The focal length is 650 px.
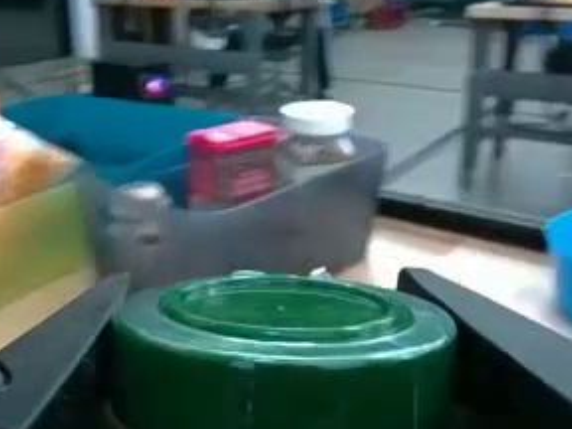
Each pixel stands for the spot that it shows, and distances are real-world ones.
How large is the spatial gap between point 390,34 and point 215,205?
546.8cm

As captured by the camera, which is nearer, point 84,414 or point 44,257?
point 84,414

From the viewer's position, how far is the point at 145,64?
12.004 ft

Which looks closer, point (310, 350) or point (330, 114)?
point (310, 350)

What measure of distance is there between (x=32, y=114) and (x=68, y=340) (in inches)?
25.82

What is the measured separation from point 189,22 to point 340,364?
3.894 metres

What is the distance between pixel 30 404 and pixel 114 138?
2.088 ft

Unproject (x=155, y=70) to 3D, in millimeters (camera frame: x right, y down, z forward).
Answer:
(-760, -837, 3663)

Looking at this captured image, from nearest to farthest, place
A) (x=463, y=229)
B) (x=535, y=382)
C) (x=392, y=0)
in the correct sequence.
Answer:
(x=535, y=382) → (x=463, y=229) → (x=392, y=0)

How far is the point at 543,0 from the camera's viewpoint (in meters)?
2.830

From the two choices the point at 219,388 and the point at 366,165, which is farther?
the point at 366,165

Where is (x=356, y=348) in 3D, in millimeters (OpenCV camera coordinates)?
(8, 16, 76)

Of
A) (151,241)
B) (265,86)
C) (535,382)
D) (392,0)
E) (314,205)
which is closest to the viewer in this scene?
(535,382)

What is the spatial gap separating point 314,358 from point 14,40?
5.526 meters

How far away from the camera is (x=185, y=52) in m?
3.639

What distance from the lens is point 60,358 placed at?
7.1cm

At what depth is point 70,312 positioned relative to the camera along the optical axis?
0.278 feet

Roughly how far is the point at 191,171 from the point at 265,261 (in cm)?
12.1

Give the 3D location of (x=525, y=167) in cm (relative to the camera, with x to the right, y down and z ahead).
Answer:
(123.4, -24.7, 348.2)

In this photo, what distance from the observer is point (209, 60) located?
3.590m

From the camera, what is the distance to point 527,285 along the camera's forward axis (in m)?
0.457

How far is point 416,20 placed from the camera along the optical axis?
551.1cm

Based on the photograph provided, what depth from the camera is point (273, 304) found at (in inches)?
3.83
